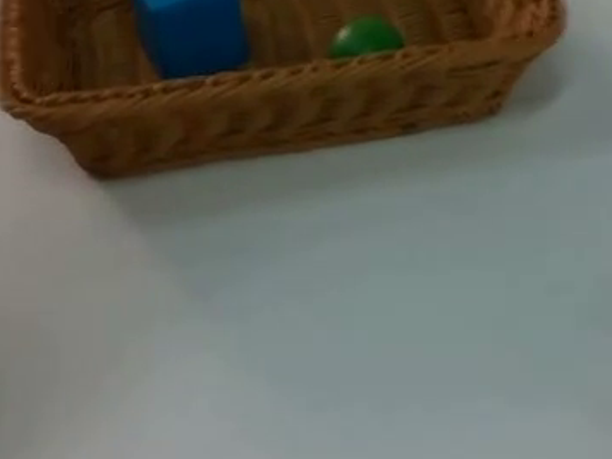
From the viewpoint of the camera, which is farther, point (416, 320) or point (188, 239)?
point (188, 239)

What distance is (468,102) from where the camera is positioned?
57.6 cm

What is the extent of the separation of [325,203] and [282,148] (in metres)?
0.045

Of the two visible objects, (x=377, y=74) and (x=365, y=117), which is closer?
(x=377, y=74)

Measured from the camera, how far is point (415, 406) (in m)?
0.463

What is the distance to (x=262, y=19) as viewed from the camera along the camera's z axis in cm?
66.1

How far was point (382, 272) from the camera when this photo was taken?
1.712 ft

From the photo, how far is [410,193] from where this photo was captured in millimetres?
560

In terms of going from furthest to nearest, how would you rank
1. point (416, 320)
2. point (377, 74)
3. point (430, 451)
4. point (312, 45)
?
point (312, 45), point (377, 74), point (416, 320), point (430, 451)

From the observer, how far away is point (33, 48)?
0.584m

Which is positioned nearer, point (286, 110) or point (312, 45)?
point (286, 110)

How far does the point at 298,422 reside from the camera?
0.463m

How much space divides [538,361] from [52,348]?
0.228m

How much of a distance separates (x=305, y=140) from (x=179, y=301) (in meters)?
0.121

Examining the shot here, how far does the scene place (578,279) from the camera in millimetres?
509

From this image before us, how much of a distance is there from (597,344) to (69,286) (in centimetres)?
25.9

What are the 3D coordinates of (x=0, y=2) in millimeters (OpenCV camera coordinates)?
(-163, -121, 597)

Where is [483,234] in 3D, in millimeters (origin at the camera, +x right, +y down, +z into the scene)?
(91, 2, 535)

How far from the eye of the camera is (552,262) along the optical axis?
51.8 cm

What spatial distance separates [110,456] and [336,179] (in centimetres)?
19.7

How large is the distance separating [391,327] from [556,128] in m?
0.171

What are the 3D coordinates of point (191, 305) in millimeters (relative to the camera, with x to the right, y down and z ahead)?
(-56, 37, 516)

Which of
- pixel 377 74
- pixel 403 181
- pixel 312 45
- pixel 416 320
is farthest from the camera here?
pixel 312 45
